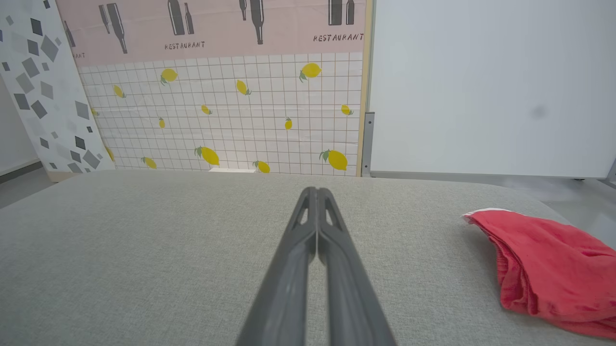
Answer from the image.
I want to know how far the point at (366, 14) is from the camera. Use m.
0.779 m
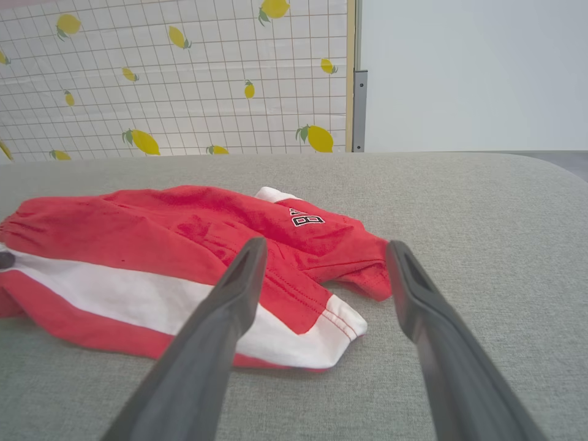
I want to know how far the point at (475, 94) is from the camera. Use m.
0.929 m
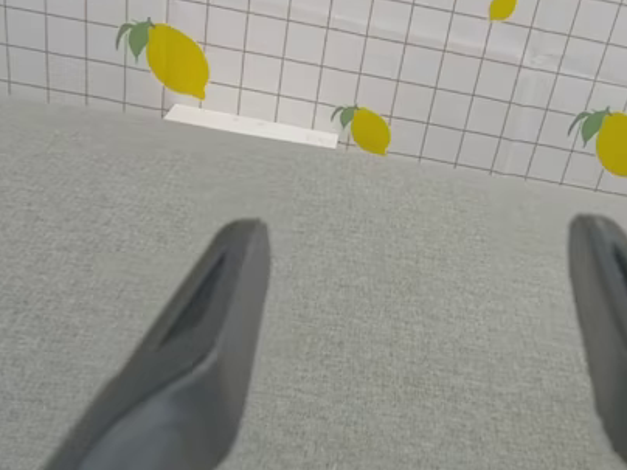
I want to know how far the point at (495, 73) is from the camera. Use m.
0.918 m
